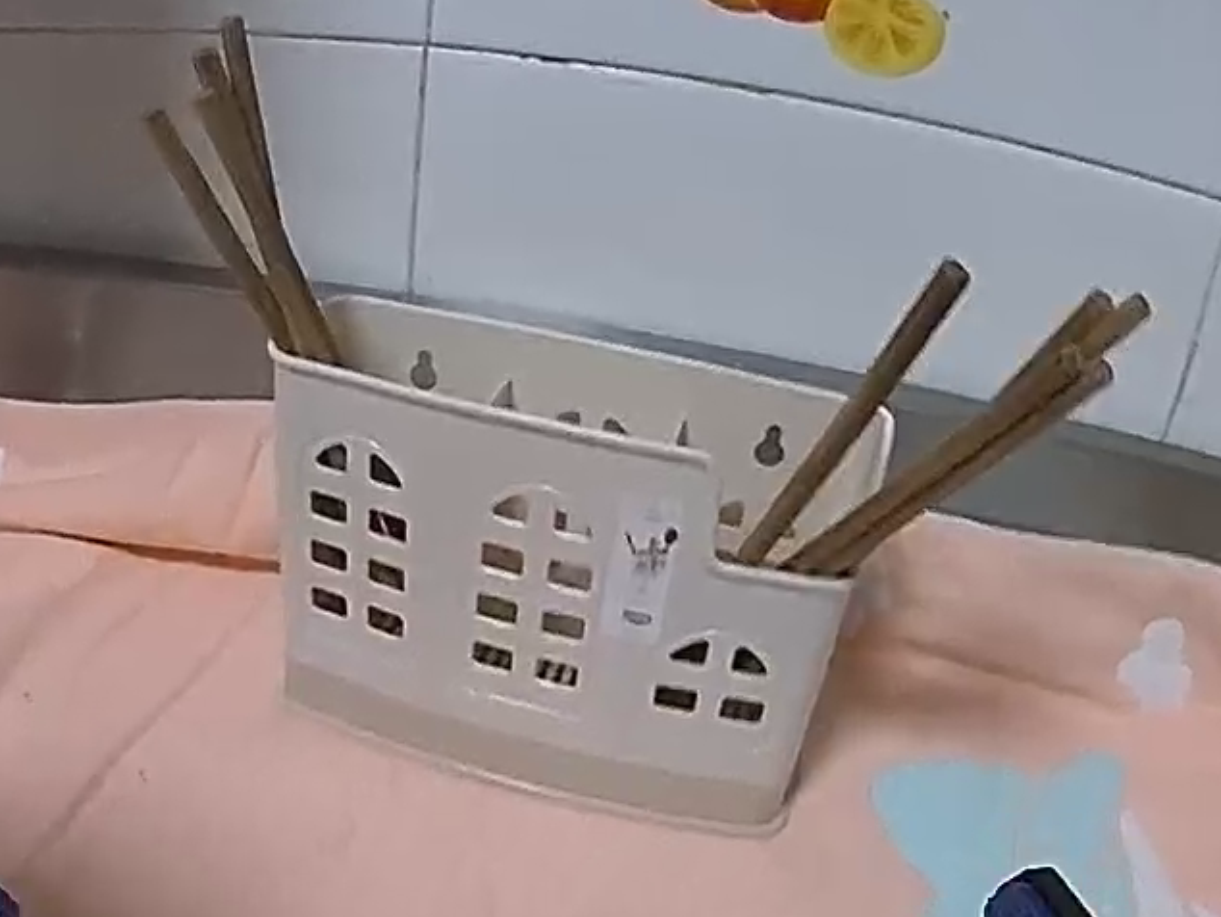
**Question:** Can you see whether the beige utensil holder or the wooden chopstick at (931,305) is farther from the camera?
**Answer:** beige utensil holder

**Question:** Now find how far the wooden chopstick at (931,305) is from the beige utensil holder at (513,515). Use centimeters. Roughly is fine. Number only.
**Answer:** 15

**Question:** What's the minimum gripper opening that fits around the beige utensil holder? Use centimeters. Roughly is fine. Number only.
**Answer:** 19

